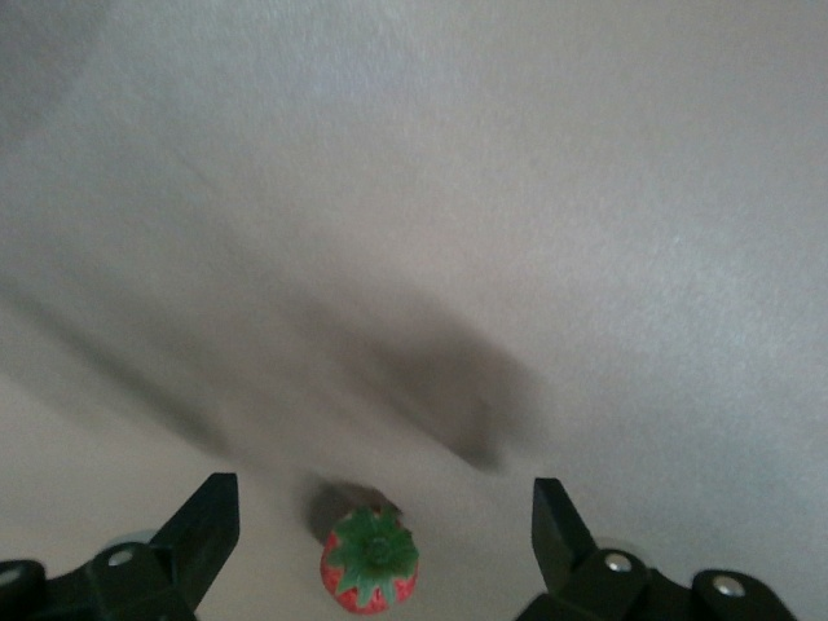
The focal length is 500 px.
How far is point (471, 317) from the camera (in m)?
0.156
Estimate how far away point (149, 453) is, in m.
0.175
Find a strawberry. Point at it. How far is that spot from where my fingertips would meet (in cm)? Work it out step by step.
Where the fingertips would meet: at (386, 505), depth ≈ 16.4 cm
Strawberry: at (369, 566), depth ≈ 16.1 cm
Ahead = object depth - fingertip depth = 16.1 - 16.4 = -0.3 cm
Right of the fingertips ≈ -0.5 cm
Down from the fingertips ≈ 1.8 cm
Straight-line distance = √(ahead² + right² + down²) = √((-0.3)² + (-0.5)² + 1.8²) = 1.9 cm
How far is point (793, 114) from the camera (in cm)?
13.7
